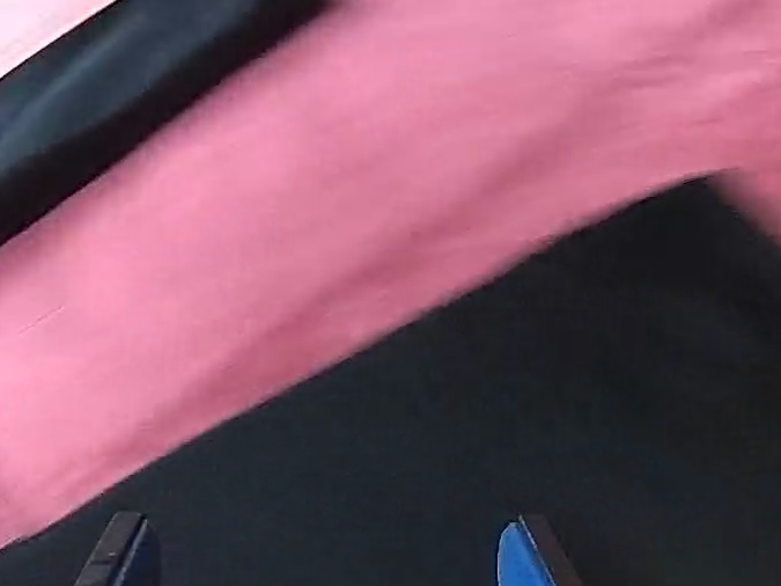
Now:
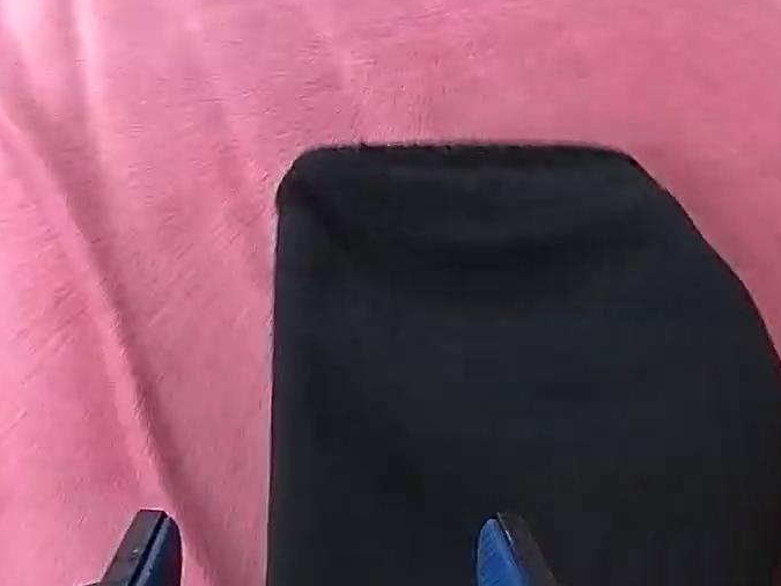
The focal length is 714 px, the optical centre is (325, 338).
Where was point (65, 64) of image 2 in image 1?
out of view
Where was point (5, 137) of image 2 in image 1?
out of view
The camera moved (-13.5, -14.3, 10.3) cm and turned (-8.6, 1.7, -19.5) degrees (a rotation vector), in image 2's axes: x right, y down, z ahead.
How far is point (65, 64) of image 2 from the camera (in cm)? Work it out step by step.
Match in image 1: out of view, so can't triangulate
Estimated depth ~ 29.0 cm
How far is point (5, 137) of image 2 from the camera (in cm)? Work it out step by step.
Match in image 1: out of view, so can't triangulate
Estimated depth ~ 27.1 cm
